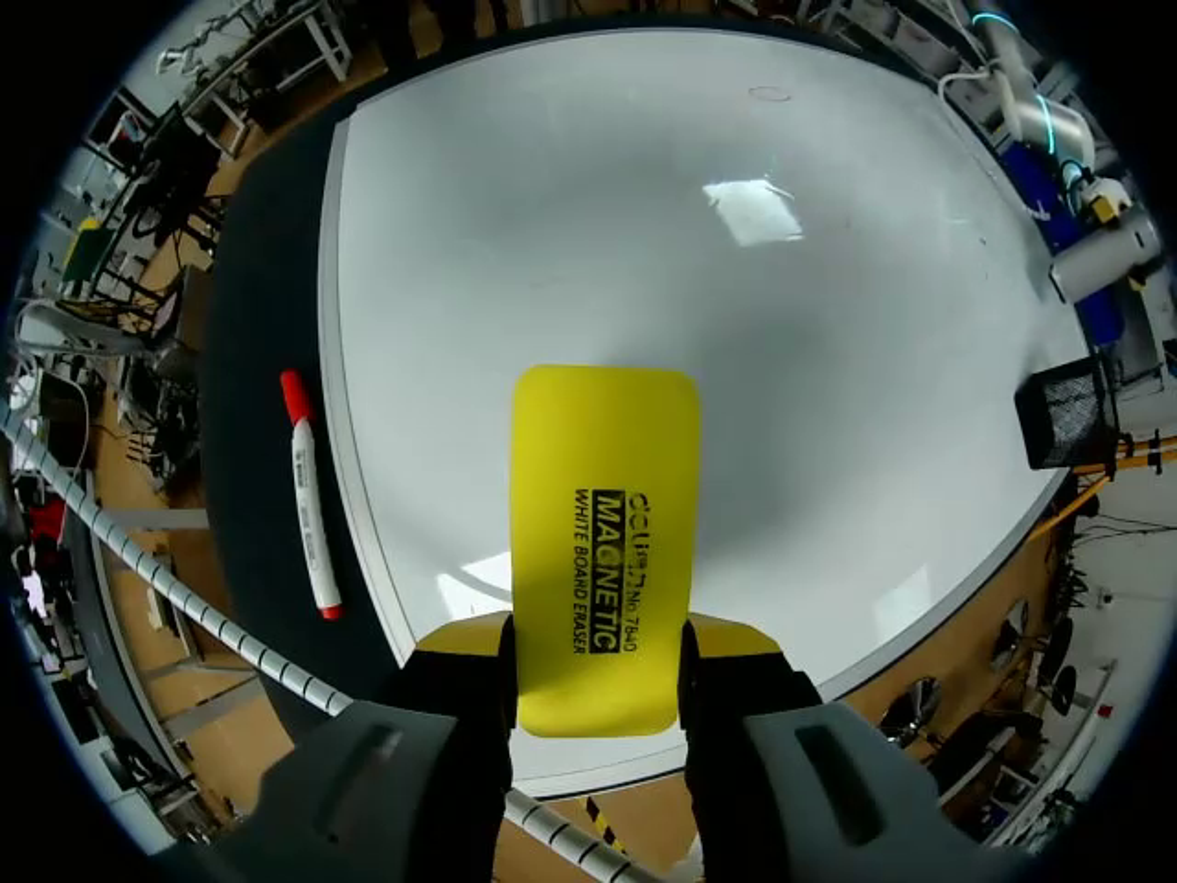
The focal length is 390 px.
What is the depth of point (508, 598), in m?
0.172
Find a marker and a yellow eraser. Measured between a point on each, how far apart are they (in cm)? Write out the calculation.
Marker: at (297, 396), depth ≈ 18.1 cm
Yellow eraser: at (602, 436), depth ≈ 8.9 cm
Gap in the image plane ≈ 18.5 cm
Depth gap = 18.1 − 8.9 = 9.2 cm
Distance = √(gap in the image plane² + depth gap²) = √(18.5² + 9.2²) = 20.7 cm
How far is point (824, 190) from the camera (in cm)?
19.2
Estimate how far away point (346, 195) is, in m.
0.198
